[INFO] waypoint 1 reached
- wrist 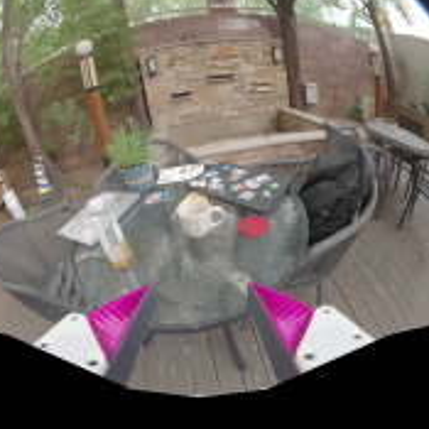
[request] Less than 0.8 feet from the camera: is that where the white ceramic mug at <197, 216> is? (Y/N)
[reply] N
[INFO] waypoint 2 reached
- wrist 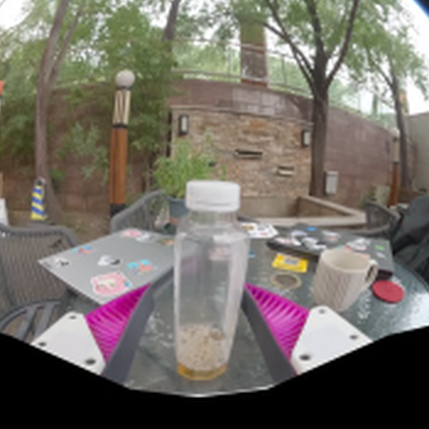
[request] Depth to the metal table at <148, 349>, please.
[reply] 0.7 feet
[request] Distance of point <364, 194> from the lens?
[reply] 12.6 feet
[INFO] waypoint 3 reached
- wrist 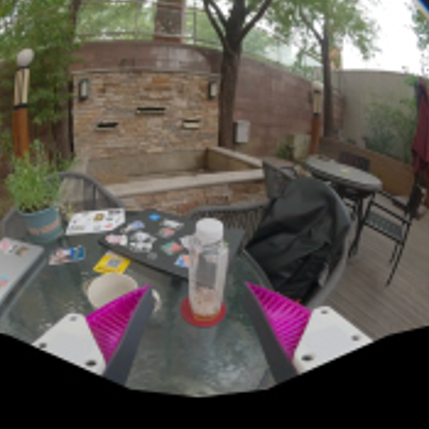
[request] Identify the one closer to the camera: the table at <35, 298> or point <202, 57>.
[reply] the table at <35, 298>
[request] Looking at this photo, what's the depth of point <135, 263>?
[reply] 1.3 feet
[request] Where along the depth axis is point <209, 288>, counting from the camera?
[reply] 0.9 feet
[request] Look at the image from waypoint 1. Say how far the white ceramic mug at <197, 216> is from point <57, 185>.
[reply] 10.1 feet
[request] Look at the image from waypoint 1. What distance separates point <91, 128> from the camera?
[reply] 8.1 feet
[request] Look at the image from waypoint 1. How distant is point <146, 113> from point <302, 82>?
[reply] 9.3 feet
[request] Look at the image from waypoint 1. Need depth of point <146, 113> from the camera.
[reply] 10.0 feet
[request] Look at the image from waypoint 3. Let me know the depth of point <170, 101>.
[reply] 9.9 feet
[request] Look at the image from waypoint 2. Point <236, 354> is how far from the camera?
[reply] 0.7 feet
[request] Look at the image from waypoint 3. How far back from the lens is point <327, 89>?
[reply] 11.2 feet
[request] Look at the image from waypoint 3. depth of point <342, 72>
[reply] 10.4 feet
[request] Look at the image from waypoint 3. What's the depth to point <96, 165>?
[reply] 9.3 feet
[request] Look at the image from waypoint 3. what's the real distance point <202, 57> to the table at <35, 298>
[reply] 12.8 feet
